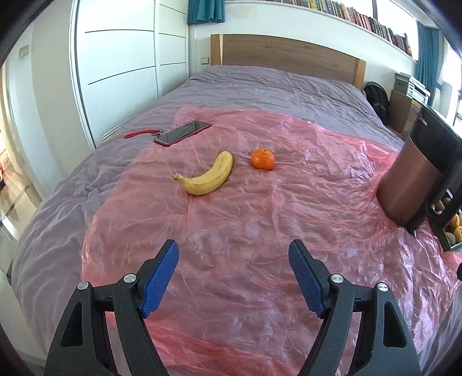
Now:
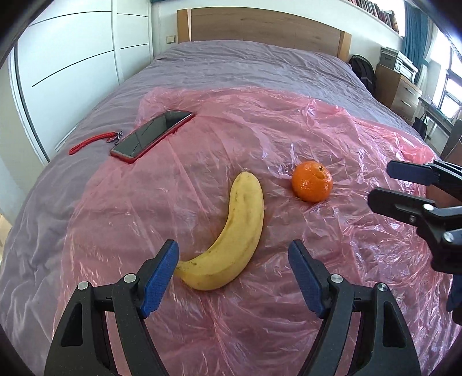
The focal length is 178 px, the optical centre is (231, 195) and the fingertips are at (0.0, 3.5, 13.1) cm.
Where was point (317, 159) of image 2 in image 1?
[273, 150]
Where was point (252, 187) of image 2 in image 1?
[227, 157]
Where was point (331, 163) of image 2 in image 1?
[282, 153]
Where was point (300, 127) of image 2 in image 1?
[269, 134]
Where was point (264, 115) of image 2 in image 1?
[249, 127]
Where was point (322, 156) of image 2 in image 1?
[277, 149]
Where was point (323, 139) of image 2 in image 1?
[282, 140]
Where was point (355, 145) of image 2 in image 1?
[310, 145]
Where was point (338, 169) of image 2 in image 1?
[286, 156]
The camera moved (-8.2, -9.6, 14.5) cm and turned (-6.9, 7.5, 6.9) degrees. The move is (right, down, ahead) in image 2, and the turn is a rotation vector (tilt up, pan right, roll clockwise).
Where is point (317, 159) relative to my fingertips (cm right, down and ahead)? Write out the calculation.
In image 1: (273, 150)
Lens distortion: too large to triangulate
Estimated depth: about 20.1 cm
Right of the camera: about 10.8 cm
Down from the camera: about -4.4 cm
Offset = (right, down, depth) - fingertips = (10.8, -4.4, 20.1) - (0.0, 3.5, 13.1) = (10.8, -7.9, 7.0) cm
Would the fingertips close on that exact spot? no
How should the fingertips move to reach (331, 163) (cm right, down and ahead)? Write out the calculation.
In image 1: (282, 153)
Lens distortion: too large to triangulate
Estimated depth: about 20.1 cm
Right of the camera: about 12.9 cm
Down from the camera: about -4.1 cm
Offset = (right, down, depth) - fingertips = (12.9, -4.1, 20.1) - (0.0, 3.5, 13.1) = (12.9, -7.6, 7.0) cm
Would the fingertips close on that exact spot? no
